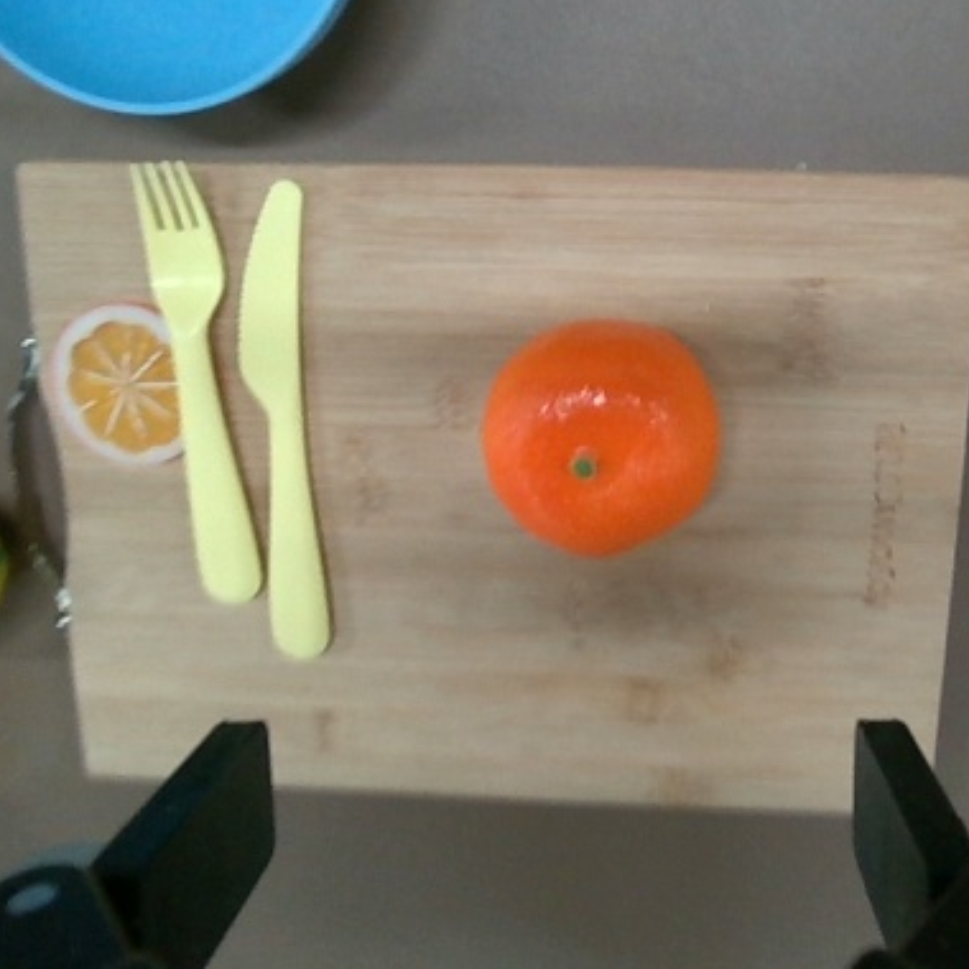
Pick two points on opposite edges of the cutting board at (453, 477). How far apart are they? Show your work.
Real span ≈ 32.3 cm
Edge pixels: (61, 463), (958, 497)
Span in the image = √((958 − 61)² + (497 − 463)²) = 898 px
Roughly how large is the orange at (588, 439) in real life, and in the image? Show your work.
Real span ≈ 7.2 cm
Edge pixels: (490, 479), (710, 391)
Span in the image = √((710 − 490)² + (479 − 391)²) = 237 px
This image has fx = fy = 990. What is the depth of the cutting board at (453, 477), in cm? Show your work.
Distance from the camera = focal length × real span ÷ span in the image = 990 × 32.3 ÷ 898 = 35.6 cm
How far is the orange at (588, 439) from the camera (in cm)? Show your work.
Distance from the camera = focal length × real span ÷ span in the image = 990 × 7.2 ÷ 237 = 30.1 cm
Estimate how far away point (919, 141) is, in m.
0.335
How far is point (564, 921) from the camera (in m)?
0.402
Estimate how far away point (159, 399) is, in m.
0.348
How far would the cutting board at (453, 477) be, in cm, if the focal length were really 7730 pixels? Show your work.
Distance from the camera = focal length × real span ÷ span in the image = 7730 × 32.3 ÷ 898 = 278.0 cm
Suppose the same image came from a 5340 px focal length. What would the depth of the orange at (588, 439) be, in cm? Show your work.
Distance from the camera = focal length × real span ÷ span in the image = 5340 × 7.2 ÷ 237 = 162.2 cm
